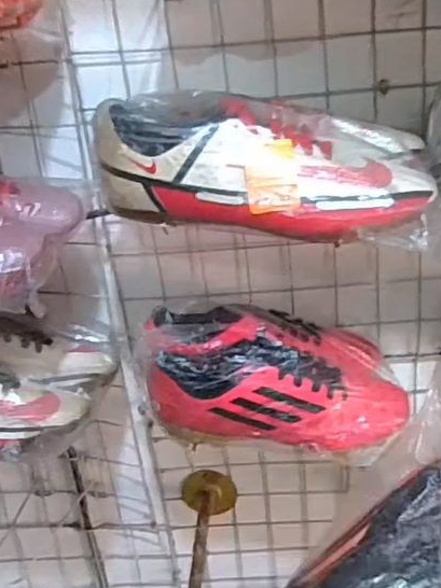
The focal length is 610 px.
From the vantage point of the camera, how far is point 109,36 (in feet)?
2.09

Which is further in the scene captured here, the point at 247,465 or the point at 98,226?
the point at 247,465

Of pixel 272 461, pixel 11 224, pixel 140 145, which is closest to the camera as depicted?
pixel 140 145

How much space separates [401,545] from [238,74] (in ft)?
1.53

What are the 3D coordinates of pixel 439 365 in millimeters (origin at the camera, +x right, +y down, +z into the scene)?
(274, 91, 722)

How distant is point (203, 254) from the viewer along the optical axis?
2.312 ft

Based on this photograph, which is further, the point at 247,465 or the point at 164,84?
the point at 247,465

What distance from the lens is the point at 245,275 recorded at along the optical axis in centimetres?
70.8

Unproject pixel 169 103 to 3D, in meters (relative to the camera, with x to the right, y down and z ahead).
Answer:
(-0.040, -0.164, 0.562)

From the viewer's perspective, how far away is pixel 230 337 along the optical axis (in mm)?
597

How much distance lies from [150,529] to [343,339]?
0.42 m

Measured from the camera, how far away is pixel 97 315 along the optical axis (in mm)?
730

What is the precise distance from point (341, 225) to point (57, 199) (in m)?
0.29

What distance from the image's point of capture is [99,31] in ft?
2.09

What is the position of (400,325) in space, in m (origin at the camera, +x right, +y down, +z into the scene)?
(0.220, 0.041, 0.712)

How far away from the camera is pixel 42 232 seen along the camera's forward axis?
55.9 centimetres

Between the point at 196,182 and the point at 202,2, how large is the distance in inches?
8.94

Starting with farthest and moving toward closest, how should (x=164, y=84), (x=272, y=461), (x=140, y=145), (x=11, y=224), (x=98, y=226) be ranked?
(x=272, y=461)
(x=98, y=226)
(x=164, y=84)
(x=11, y=224)
(x=140, y=145)

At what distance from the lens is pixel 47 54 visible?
644 millimetres

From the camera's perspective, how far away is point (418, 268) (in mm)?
676

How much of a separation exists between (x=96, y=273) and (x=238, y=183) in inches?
11.39

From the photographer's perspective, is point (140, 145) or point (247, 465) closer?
point (140, 145)

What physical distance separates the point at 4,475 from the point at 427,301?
606 millimetres
